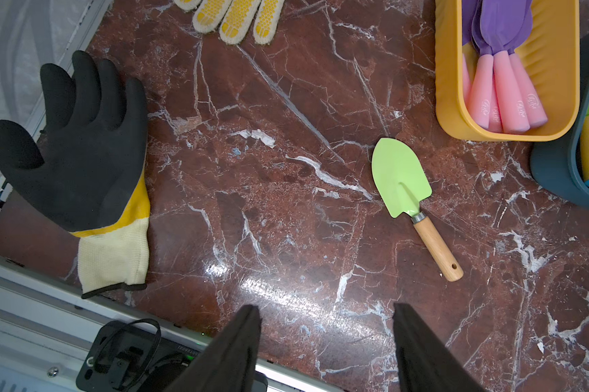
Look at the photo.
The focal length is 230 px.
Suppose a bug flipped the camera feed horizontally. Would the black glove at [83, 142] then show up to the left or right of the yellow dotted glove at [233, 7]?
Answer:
right
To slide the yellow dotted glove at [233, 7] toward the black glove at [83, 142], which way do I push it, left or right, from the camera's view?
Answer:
left
